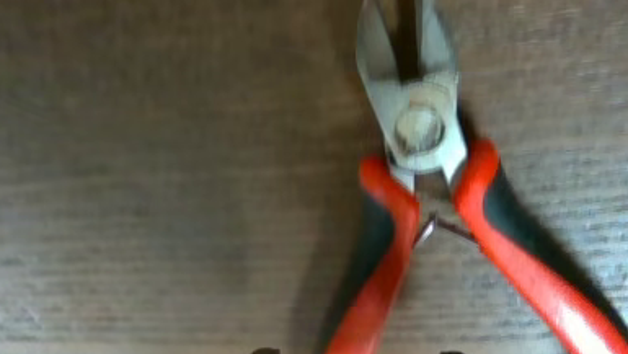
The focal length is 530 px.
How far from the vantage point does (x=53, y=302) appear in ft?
0.405

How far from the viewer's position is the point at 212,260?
0.113 metres

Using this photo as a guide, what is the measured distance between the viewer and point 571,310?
0.091m

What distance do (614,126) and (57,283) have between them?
0.119 meters

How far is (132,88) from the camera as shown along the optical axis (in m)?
0.103

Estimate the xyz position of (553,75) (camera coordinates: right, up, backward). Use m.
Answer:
(0.042, 0.018, -0.090)

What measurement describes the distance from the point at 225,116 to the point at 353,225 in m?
0.033

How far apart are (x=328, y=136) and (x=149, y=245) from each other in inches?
1.81

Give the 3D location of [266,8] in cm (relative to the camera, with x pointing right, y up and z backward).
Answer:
(-0.8, 3.0, -9.4)

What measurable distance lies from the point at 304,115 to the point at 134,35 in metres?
0.034

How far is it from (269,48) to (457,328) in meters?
0.069

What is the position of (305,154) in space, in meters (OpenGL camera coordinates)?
(-0.001, 0.004, -0.102)

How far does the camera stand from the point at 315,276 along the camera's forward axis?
11.1cm

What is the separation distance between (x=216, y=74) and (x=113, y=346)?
0.229 ft

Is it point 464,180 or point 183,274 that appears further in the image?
point 183,274

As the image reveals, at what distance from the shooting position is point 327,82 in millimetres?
97

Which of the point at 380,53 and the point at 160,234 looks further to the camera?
the point at 160,234

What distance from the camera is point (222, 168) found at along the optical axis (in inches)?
4.17

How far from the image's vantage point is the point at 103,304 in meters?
0.122

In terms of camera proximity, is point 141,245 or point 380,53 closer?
point 380,53

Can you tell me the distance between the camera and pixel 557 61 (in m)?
0.089
